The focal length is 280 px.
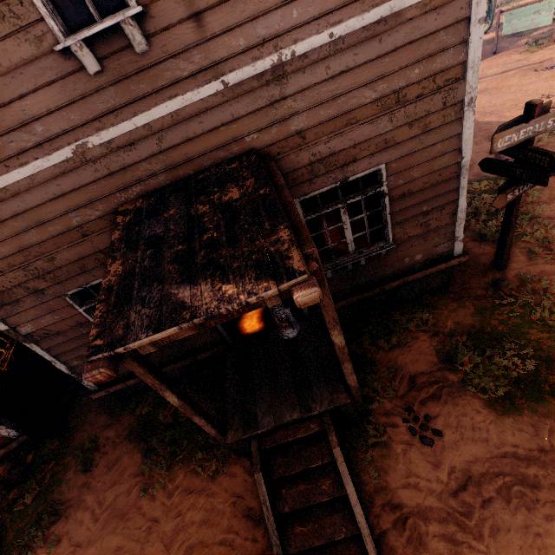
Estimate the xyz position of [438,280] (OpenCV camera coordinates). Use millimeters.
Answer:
(3433, 65, 5922)

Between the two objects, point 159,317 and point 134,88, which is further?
point 134,88

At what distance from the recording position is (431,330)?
5.50 metres

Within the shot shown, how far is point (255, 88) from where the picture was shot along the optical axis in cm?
330

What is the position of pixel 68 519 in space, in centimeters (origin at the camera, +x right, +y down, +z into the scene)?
(-373, 430, 494)

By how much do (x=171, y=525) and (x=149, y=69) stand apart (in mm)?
6326

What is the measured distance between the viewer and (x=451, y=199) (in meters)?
4.65

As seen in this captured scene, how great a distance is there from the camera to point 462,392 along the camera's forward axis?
179 inches

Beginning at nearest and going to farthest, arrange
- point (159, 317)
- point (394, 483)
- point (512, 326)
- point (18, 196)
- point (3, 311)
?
point (159, 317), point (18, 196), point (394, 483), point (3, 311), point (512, 326)

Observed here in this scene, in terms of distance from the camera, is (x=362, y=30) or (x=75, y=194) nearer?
(x=362, y=30)

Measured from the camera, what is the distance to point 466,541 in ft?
11.1

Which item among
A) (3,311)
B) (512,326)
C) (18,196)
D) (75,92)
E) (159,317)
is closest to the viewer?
(159,317)

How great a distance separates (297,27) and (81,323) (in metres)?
5.45

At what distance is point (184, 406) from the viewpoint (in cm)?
368

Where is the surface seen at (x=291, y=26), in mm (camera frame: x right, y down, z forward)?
(155, -2728, 3016)

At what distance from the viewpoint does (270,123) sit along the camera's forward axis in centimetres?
354

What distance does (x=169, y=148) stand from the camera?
11.5 feet

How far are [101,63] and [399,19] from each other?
3.31m

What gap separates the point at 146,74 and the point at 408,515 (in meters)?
6.35

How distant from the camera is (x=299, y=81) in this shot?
3326 millimetres

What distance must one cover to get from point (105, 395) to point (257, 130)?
7059mm

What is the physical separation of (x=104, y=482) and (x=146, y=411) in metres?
1.31

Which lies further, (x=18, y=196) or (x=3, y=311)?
(x=3, y=311)
